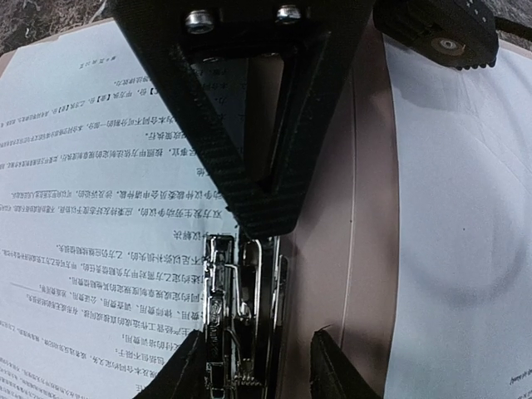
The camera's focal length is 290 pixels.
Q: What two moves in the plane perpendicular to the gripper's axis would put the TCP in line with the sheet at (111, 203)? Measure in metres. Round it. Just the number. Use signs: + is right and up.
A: [-0.06, 0.04]
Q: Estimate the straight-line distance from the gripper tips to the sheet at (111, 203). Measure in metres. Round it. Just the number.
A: 0.08
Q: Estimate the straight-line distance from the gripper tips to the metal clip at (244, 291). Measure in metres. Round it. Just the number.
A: 0.02
